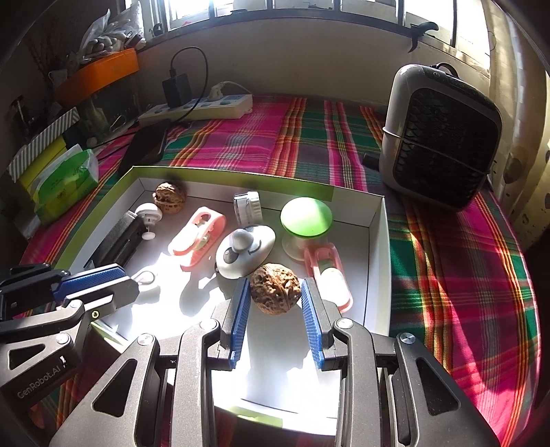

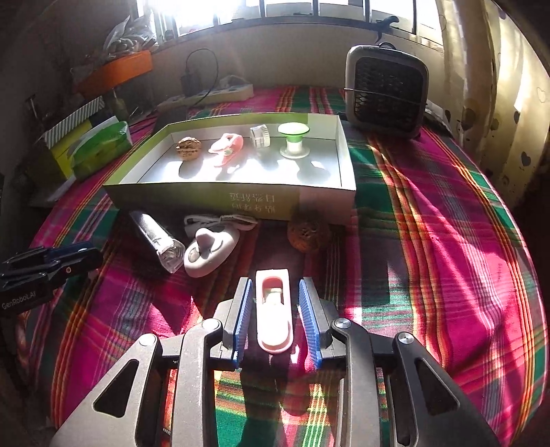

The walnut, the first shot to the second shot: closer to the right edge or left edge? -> left edge
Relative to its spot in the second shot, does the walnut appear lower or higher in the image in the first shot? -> lower
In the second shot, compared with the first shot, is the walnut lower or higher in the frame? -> higher
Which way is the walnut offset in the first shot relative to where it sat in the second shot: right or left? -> right
